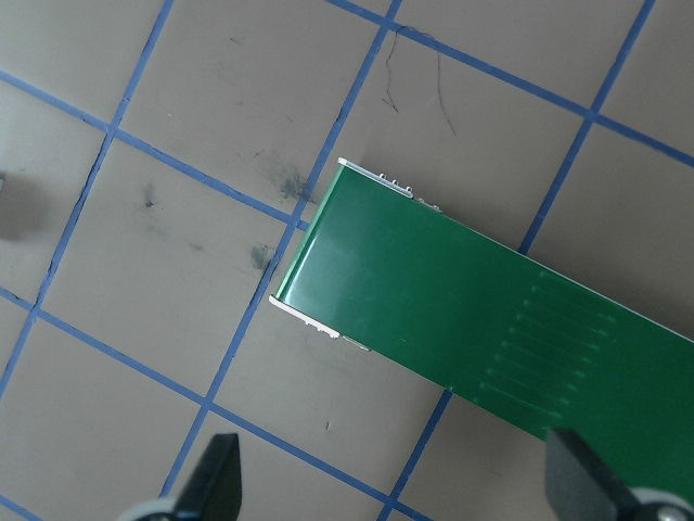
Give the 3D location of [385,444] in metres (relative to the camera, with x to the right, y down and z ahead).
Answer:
(0.037, 0.212, 0.568)

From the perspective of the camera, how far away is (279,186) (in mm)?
571

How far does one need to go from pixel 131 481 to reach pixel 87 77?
0.484 m

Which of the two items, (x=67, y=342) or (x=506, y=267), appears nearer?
(x=506, y=267)

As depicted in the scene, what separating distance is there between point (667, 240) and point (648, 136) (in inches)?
4.39

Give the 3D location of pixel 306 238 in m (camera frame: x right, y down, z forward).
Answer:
(-0.046, -0.019, 0.497)

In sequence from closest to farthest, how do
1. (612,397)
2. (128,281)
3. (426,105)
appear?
(612,397) → (426,105) → (128,281)

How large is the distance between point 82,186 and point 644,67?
2.108ft

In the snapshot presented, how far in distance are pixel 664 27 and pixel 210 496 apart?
24.31 inches

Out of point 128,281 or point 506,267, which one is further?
point 128,281

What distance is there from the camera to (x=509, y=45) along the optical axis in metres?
0.539

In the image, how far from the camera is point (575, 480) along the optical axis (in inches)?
4.99

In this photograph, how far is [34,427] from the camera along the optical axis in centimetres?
61.3

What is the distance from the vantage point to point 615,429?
18.59 inches

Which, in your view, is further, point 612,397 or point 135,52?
point 135,52

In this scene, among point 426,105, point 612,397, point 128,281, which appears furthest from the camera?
point 128,281

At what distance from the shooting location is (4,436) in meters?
0.618

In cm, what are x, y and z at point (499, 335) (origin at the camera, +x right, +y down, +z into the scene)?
(14.0, 7.5, 47.9)

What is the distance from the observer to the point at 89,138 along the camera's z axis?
0.593 meters

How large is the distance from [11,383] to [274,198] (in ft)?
1.320

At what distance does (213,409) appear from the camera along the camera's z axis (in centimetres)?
58.8

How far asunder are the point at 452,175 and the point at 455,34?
0.153 m

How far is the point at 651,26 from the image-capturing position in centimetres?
52.3
